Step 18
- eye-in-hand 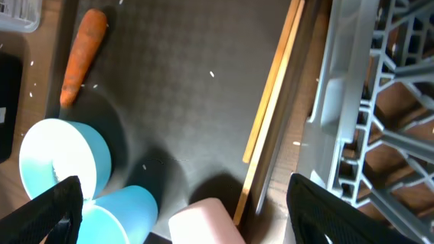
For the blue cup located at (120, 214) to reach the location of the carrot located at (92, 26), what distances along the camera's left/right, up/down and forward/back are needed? Left 4.7 centimetres, up 19.5 centimetres, forward 5.6 centimetres
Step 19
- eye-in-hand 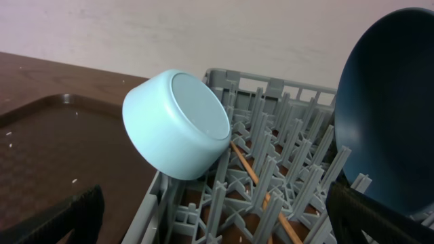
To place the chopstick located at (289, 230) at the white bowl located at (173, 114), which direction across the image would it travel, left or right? Left
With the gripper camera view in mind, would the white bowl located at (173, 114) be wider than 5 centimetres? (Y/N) Y
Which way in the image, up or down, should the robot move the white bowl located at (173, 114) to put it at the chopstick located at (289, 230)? Down
